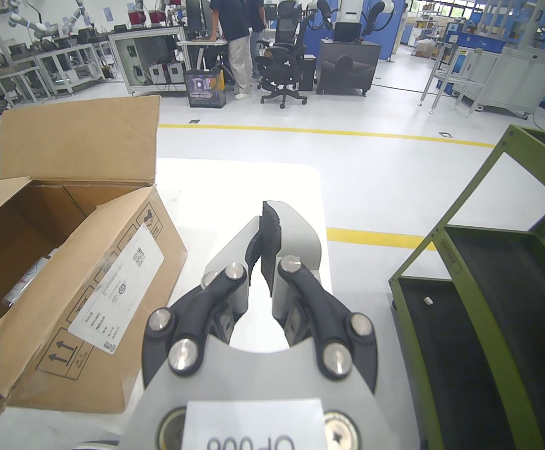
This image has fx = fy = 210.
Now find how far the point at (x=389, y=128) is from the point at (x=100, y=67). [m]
5.306 m
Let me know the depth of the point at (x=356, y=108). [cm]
252.4 cm
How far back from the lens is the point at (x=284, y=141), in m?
1.985 m
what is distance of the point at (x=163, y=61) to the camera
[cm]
292.1 cm
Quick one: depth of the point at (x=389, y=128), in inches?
83.0 in
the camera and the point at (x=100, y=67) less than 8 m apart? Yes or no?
yes
